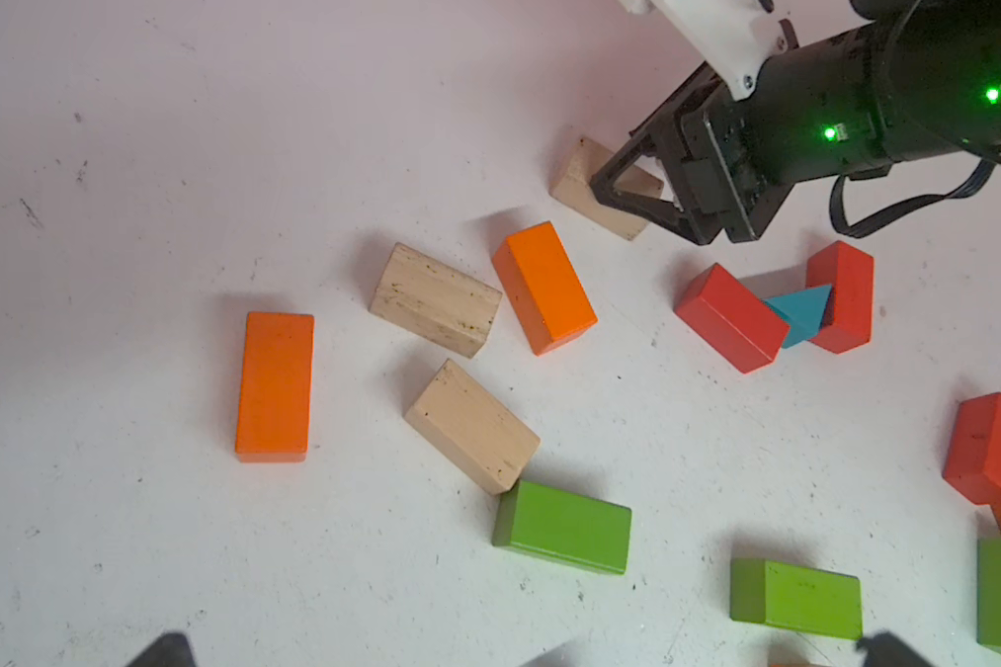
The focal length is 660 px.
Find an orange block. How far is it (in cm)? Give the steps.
Position in the image: (549, 302)
Edges: (517, 233), (568, 340)
Size in the image = √((568 − 517)² + (340 − 233)²) = 119 px
True size ≈ 6.1 cm
Depth = focal length × true size / size in the image = 660 × 6.1 / 119 = 33.8 cm
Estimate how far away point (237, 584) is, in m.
0.288
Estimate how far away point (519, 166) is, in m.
0.406
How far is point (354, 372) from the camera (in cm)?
33.4
